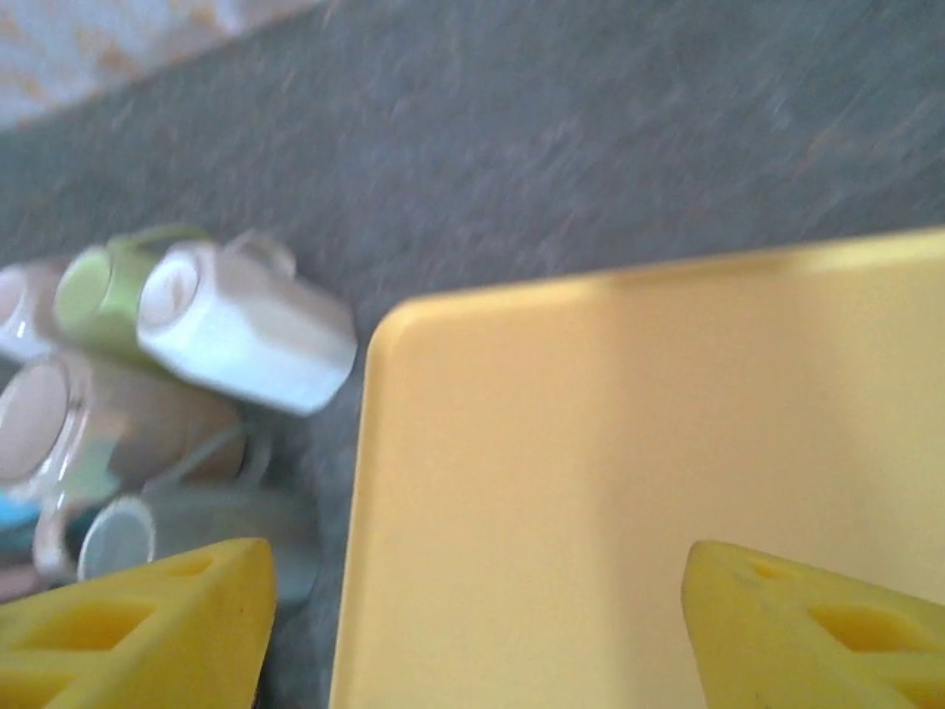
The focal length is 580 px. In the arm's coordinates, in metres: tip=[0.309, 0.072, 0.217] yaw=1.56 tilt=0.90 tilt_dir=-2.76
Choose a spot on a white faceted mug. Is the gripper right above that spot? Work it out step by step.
White faceted mug: at (244, 333)
Going straight down, the gripper lands at: (669, 564)
Error right in the picture ≈ -0.192 m
Error up in the picture ≈ 0.115 m
Picture right, in the arm's axes = (cos(yaw), sin(yaw)) = (cos(1.56), sin(1.56)) = (0.011, 1.000)
Picture up, in the arm's axes = (-sin(yaw), cos(yaw)) = (-1.000, 0.011)
Move = error right × picture right + error up × picture up = -0.192 × (0.011, 1.000) + 0.115 × (-1.000, 0.011) = (-0.117, -0.191) m
Goal = tip + move = (0.309, 0.072) + (-0.117, -0.191) = (0.192, -0.119) m
Distance to move = √((-0.117)² + (-0.191)²) = 0.224 m
Lined up (within 0.02 m)? 0.224 ≥ 0.02, so no
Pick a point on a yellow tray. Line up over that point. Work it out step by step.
Yellow tray: at (635, 473)
Going straight down, the gripper lands at: (669, 564)
Error right in the picture ≈ -0.011 m
Error up in the picture ≈ 0.042 m
Picture right, in the arm's axes = (cos(yaw), sin(yaw)) = (cos(1.56), sin(1.56)) = (0.011, 1.000)
Picture up, in the arm's axes = (-sin(yaw), cos(yaw)) = (-1.000, 0.011)
Move = error right × picture right + error up × picture up = -0.011 × (0.011, 1.000) + 0.042 × (-1.000, 0.011) = (-0.042, -0.011) m
Goal = tip + move = (0.309, 0.072) + (-0.042, -0.011) = (0.267, 0.061) m
Distance to move = √((-0.042)² + (-0.011)²) = 0.043 m
Lined up before the move (within 0.02 m)? 0.043 ≥ 0.02, so no
